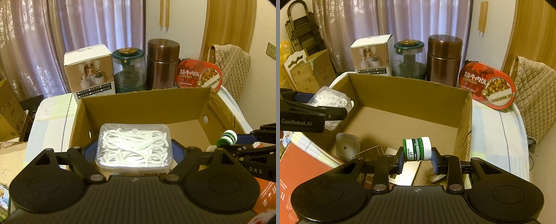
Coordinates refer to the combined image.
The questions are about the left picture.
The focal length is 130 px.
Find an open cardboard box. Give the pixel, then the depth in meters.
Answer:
(145, 103), 0.300 meters

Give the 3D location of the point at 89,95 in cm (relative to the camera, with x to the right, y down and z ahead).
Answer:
(-13.5, -4.3, 36.8)

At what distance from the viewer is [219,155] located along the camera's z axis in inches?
2.91

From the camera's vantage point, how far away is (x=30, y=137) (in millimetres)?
323

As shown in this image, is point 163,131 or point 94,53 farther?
point 94,53

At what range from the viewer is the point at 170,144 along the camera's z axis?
0.427 ft

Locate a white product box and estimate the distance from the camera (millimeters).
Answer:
[89,70], 319 millimeters

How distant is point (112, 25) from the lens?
3.186 feet

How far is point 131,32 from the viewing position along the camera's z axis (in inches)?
43.63

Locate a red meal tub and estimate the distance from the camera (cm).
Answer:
[198,74], 44.3 cm

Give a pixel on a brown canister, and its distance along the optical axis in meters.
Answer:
(163,63), 0.388 meters

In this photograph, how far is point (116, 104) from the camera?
28.9 centimetres

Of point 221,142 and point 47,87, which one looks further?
point 47,87

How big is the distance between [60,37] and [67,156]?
1207mm

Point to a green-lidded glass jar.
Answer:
[128,69]

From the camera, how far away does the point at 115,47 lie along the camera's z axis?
1140mm

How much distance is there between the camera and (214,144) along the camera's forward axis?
0.296 metres

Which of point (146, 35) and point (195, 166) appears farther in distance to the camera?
point (146, 35)

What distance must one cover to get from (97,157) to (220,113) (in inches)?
11.20

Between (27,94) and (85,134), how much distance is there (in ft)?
5.021

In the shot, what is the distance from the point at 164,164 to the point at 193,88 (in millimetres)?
233

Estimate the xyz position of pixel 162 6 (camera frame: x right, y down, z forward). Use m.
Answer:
(0.184, -0.686, 0.639)
